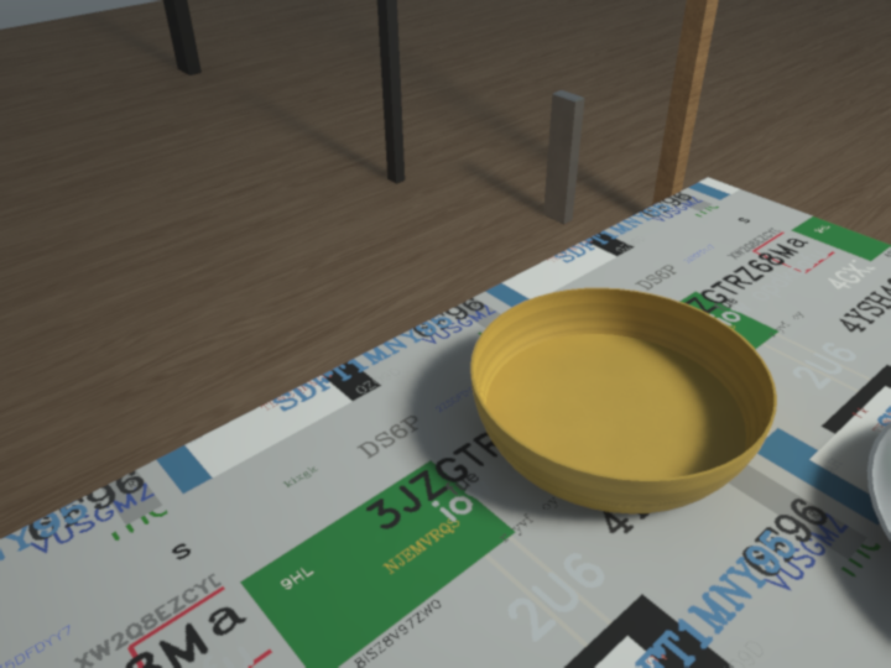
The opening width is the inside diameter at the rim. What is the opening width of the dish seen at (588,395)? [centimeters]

11.7

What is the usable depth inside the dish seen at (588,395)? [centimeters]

2.2

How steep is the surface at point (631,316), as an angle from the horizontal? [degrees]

74

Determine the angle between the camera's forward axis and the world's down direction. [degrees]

53

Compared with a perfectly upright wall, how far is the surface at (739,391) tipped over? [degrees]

24

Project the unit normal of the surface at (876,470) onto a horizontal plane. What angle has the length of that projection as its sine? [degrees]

43

